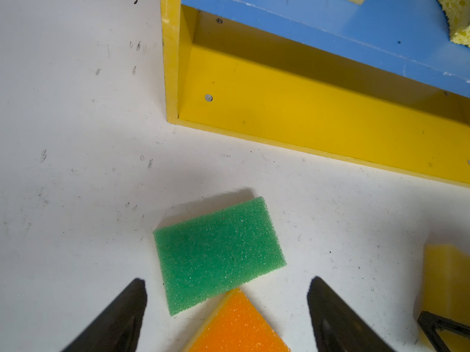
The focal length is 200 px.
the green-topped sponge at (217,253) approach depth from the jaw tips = 0.074 m
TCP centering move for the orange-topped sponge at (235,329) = 0.009 m right, then 0.102 m down
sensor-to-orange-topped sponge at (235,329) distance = 0.172 m
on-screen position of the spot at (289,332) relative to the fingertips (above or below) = below
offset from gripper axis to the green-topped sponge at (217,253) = 0.006 m left, then 0.061 m down
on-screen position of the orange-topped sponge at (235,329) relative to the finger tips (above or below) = below
